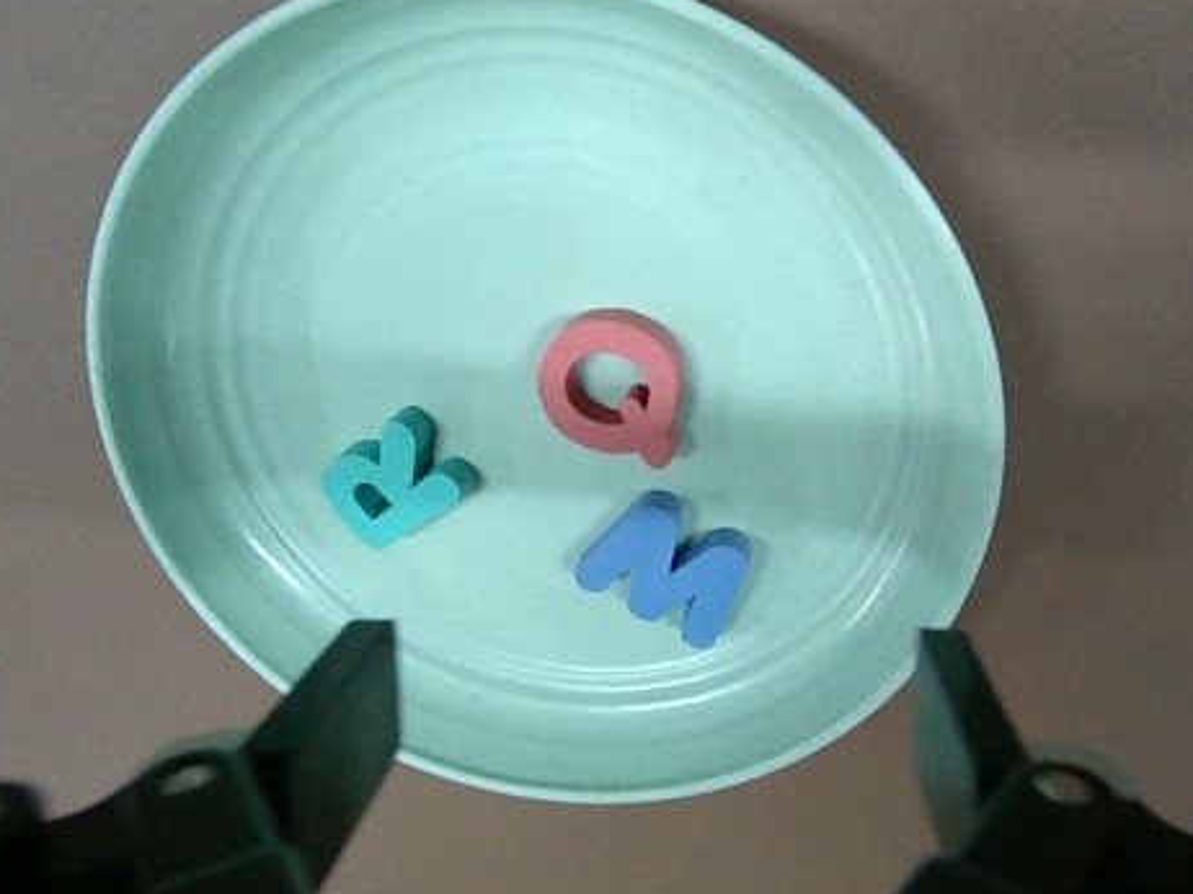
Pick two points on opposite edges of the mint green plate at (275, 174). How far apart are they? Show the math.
True span ≈ 19.5 cm
Edges: (137, 139), (957, 615)
Apparent span = √((957 - 137)² + (615 - 139)²) = 948 px
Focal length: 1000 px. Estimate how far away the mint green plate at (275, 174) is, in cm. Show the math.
Distance = focal length · true span / apparent span = 1000 · 19.5 / 948 = 20.6 cm
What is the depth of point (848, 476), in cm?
23.2
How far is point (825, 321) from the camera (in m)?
0.220
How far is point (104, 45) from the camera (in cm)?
22.1
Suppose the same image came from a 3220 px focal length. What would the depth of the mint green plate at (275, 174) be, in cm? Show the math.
Distance = focal length · true span / apparent span = 3220 · 19.5 / 948 = 66.2 cm
